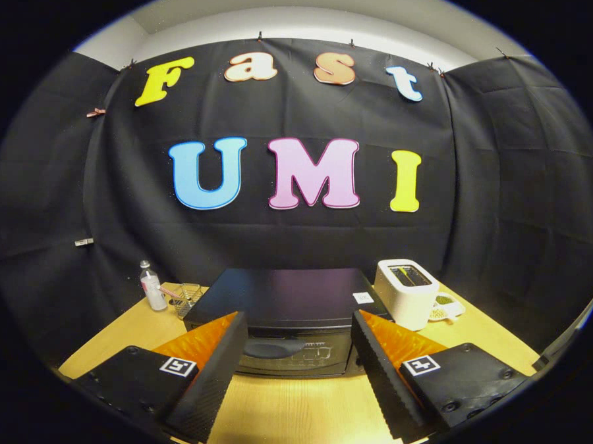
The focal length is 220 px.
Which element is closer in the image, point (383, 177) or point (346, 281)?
point (346, 281)

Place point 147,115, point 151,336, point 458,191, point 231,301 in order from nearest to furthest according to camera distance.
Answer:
1. point 231,301
2. point 151,336
3. point 147,115
4. point 458,191

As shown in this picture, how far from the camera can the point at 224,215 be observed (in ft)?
2.631

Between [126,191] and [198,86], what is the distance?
1.989ft

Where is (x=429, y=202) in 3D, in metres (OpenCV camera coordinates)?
(0.636, -0.112, 0.894)

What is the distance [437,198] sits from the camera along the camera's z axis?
2.950ft

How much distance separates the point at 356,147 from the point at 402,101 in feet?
1.449

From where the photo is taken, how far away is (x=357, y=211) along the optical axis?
85.7 cm

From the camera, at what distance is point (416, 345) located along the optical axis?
0.080 metres

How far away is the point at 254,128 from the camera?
769 millimetres

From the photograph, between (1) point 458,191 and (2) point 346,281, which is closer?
(2) point 346,281

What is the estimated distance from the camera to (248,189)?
802 millimetres

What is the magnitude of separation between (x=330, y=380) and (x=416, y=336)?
14.06 inches

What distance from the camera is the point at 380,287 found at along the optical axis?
53.7 centimetres

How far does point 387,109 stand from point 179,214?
1.062 m

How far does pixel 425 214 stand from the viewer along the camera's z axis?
0.900 metres

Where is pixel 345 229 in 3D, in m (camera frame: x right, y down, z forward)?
(0.199, 0.033, 0.859)

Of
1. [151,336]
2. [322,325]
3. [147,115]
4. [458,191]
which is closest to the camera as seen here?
[322,325]

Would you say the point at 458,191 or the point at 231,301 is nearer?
the point at 231,301

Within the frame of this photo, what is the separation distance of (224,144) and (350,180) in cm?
52.8

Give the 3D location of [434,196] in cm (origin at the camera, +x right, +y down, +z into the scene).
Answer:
(67.2, -14.8, 89.4)

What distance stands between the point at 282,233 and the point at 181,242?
0.408m

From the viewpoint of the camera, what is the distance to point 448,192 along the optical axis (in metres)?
0.906
